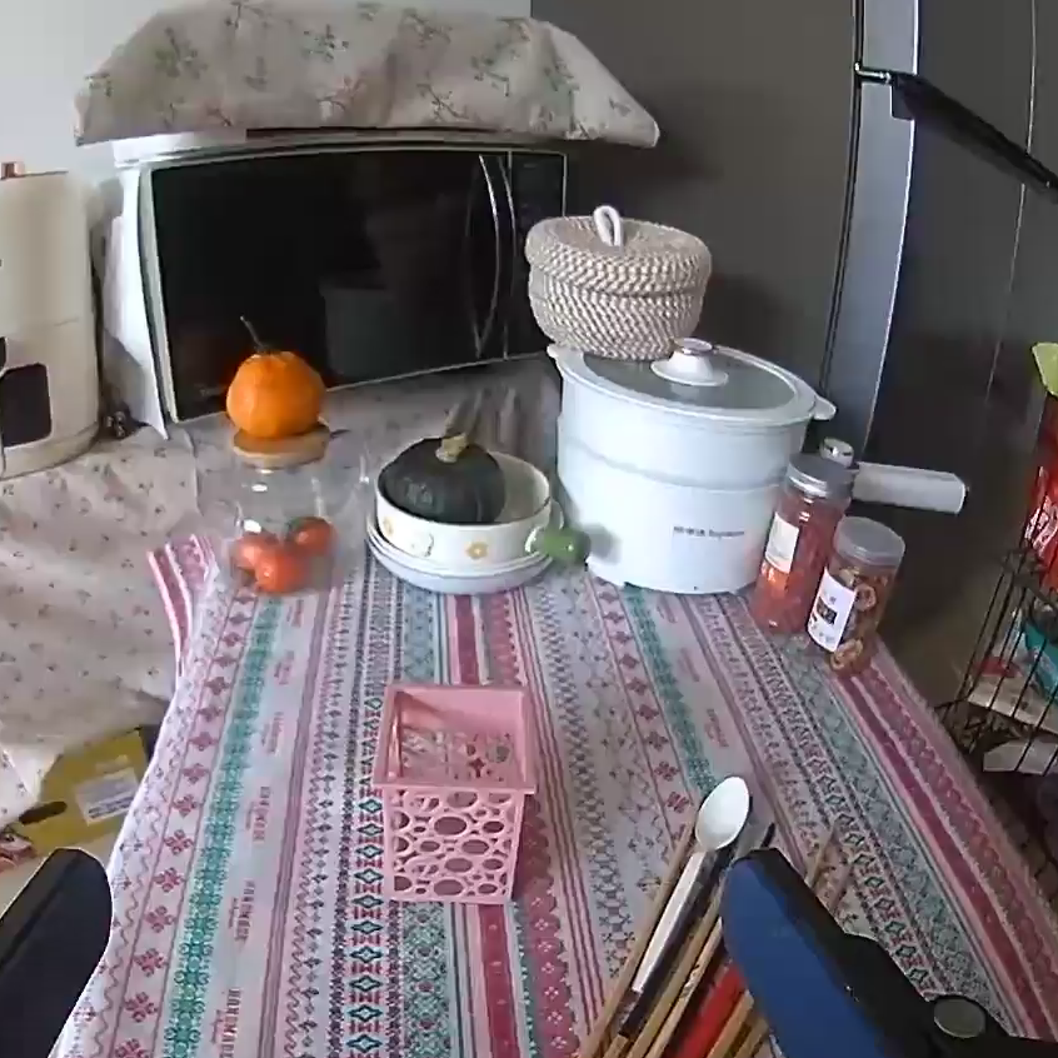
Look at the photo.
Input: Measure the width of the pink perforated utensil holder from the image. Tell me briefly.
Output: Something like 0.071 m.
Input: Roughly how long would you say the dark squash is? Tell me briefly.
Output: 0.107 m end to end.
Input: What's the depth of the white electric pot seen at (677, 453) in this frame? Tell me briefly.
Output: 0.568 m from the camera.
